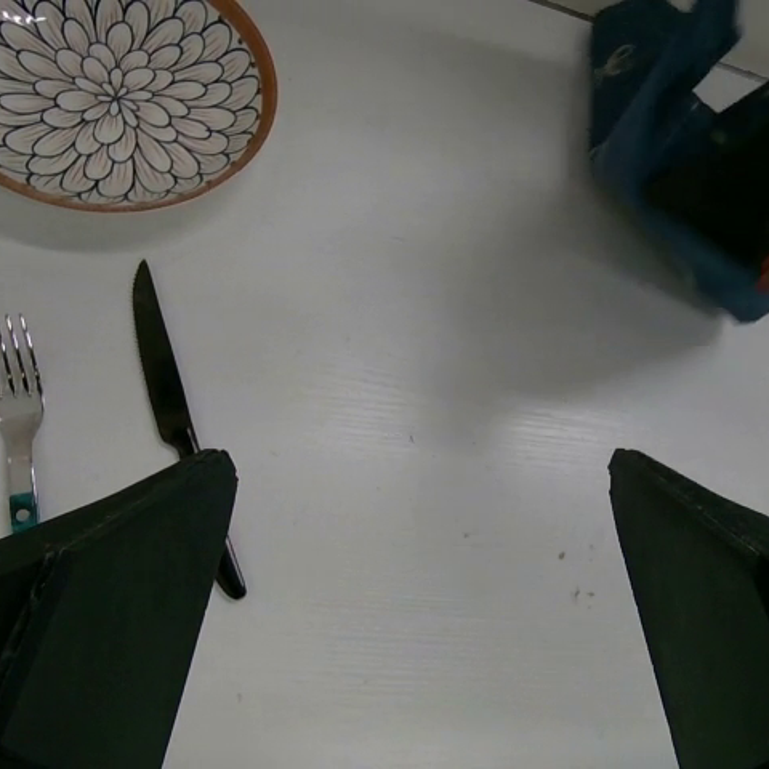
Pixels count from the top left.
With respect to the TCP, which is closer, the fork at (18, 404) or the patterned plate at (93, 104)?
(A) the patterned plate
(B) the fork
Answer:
B
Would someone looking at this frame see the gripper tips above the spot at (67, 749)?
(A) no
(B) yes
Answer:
B
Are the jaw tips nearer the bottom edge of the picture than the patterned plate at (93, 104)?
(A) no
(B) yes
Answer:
B
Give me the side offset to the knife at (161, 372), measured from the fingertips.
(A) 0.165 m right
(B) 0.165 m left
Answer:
B
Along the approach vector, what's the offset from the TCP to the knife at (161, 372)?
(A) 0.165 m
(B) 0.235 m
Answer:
A
